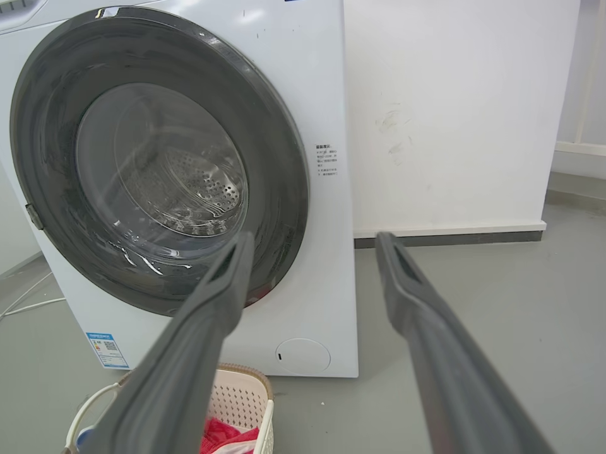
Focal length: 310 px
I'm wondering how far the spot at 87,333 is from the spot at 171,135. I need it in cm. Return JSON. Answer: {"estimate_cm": 52.2}
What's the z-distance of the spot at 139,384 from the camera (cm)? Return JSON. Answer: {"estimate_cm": 6.1}
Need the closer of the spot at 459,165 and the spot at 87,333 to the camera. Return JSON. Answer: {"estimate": "spot at 87,333"}
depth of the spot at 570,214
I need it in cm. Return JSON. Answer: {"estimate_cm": 123.5}
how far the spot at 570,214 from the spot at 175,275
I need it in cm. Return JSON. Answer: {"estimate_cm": 150.3}
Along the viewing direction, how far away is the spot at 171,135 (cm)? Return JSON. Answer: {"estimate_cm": 51.1}
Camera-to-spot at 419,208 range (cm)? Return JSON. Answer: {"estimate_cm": 110.5}
